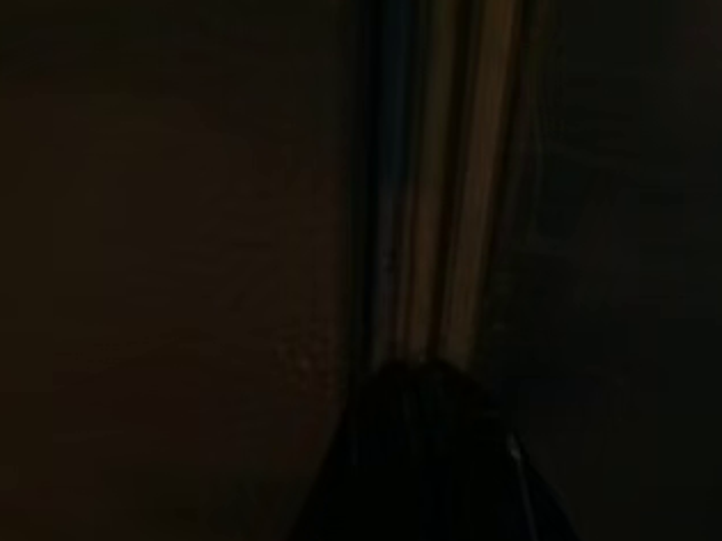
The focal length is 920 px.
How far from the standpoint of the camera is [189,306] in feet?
0.35

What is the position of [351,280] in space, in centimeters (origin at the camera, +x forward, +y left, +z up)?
(10.2, 0.1, -0.1)

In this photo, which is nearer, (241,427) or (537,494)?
(537,494)

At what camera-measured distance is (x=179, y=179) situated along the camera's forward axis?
0.10m

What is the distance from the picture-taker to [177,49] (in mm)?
91

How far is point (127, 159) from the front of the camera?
9.8 centimetres

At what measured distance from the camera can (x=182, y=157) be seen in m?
0.10

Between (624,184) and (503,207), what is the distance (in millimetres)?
13

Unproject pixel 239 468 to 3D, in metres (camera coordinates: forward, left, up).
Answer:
(0.117, 0.016, -0.025)

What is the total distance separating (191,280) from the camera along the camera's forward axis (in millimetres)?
105

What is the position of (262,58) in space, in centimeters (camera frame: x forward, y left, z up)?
(9.0, 1.0, 2.1)

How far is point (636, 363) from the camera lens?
110 mm

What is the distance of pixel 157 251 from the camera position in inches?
4.07

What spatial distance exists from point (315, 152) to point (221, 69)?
0.041 feet

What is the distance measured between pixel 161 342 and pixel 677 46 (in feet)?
0.22

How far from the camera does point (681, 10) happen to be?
8.7 centimetres

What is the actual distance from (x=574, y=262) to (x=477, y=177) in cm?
1.8

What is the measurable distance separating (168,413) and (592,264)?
0.06 meters

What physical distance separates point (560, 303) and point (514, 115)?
0.080ft
